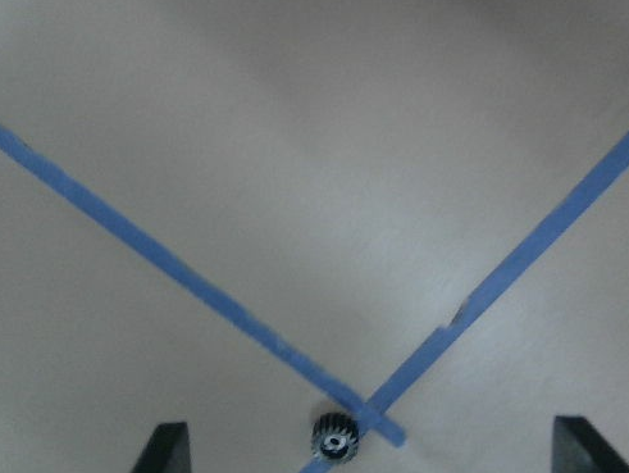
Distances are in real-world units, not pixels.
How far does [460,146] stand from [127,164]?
0.459ft

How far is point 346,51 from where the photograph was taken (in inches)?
9.08

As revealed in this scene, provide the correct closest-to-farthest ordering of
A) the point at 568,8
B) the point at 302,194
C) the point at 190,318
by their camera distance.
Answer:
the point at 568,8 < the point at 302,194 < the point at 190,318

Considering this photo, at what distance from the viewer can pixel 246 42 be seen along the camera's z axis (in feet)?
0.766

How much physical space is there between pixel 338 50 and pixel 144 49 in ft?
0.257

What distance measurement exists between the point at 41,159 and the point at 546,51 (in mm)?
212

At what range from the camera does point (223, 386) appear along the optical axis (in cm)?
28.7

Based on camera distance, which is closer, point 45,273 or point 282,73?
point 282,73

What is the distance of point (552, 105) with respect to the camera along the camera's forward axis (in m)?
0.229

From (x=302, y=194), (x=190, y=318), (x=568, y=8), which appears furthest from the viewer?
(x=190, y=318)

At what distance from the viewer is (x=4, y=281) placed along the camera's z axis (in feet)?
0.921

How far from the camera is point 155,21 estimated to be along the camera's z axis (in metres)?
0.234

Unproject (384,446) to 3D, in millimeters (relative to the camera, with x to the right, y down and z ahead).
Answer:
(34, 101, 288)

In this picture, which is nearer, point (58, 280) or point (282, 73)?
point (282, 73)

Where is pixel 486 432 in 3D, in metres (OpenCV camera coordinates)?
(0.080, 0.091, 0.280)

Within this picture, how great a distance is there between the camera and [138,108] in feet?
0.810

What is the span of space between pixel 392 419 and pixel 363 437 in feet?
0.057

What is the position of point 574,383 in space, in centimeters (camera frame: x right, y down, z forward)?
(11.6, 6.6, 26.7)

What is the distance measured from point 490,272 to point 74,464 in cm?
23.1

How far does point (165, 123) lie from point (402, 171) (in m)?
0.100

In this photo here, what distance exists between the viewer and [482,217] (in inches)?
9.71

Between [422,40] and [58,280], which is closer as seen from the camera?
[422,40]

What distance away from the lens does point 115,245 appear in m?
0.268
